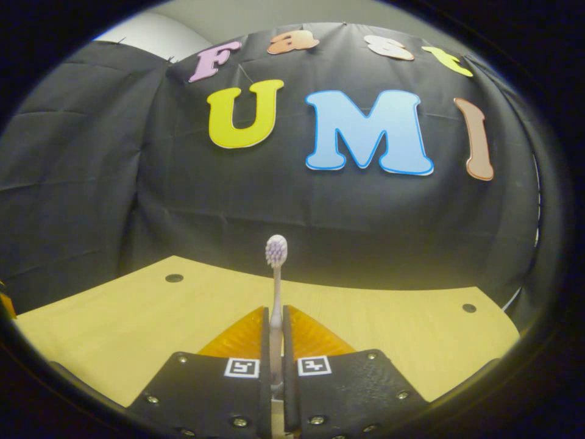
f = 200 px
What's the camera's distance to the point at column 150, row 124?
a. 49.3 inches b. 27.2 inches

b. 27.2 inches

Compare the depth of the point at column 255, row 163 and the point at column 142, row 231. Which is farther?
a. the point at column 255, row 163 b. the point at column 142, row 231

b. the point at column 142, row 231

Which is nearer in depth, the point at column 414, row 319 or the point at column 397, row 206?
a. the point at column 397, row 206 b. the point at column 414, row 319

b. the point at column 414, row 319

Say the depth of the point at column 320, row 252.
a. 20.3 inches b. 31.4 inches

a. 20.3 inches

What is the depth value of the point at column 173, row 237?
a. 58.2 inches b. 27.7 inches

b. 27.7 inches

